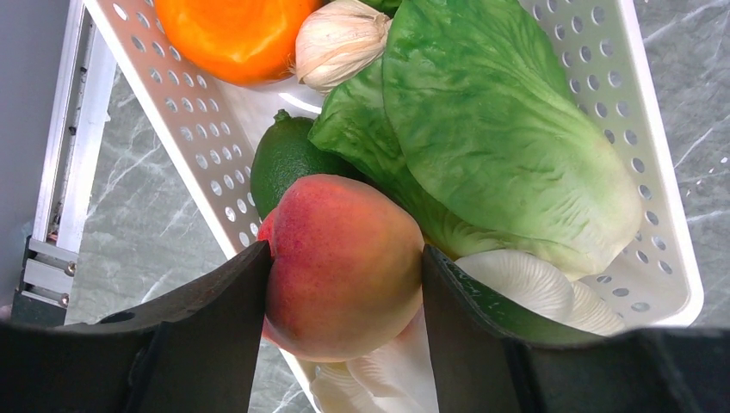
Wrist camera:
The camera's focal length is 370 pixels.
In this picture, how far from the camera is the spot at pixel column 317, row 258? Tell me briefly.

Roughly 12.5 cm from the viewpoint.

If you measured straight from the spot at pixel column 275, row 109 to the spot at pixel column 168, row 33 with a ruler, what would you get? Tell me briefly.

~7.4 cm

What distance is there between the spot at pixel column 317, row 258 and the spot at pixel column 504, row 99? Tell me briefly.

About 9.9 cm apart.

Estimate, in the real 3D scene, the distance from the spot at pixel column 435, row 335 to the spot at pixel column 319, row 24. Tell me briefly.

Roughly 14.1 cm in a straight line.

